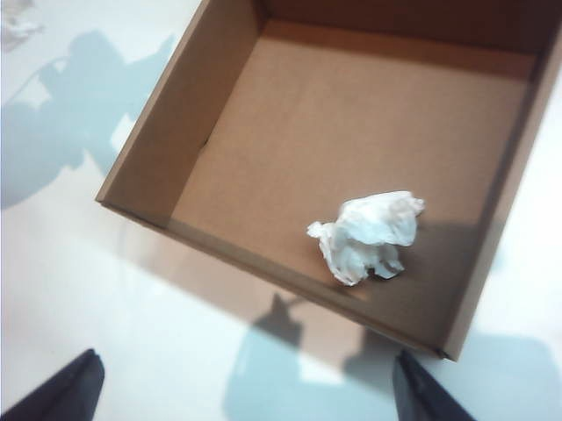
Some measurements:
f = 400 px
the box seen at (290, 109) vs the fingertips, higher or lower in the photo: higher
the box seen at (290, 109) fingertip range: 212 mm
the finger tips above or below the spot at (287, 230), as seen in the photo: below
